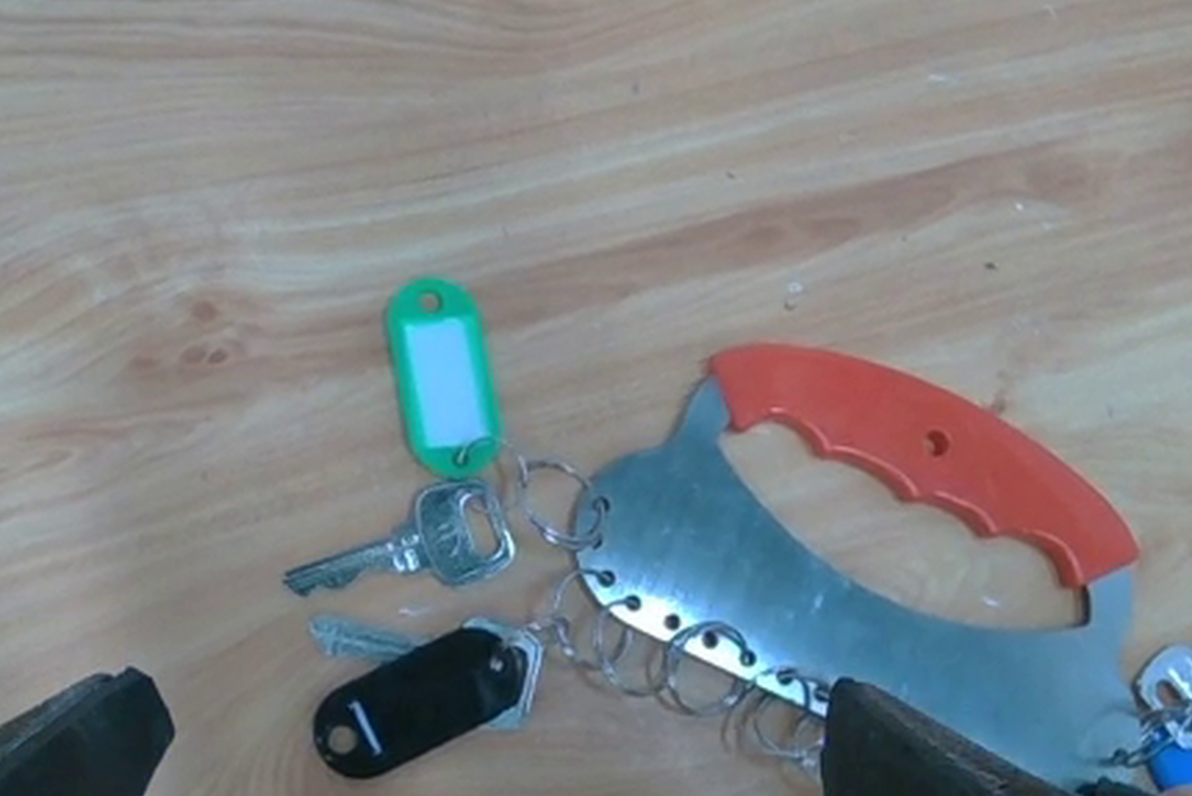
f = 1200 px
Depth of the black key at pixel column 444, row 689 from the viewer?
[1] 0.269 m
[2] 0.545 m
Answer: 1
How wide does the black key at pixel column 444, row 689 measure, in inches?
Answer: 0.9 in
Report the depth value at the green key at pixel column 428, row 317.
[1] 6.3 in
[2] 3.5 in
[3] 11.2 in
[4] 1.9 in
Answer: 3
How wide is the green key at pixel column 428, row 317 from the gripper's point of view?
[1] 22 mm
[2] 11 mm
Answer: 1
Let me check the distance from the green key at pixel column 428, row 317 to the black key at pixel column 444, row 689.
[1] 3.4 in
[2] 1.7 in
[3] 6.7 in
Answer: 1
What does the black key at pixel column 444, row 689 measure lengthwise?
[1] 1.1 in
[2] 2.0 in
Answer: 2
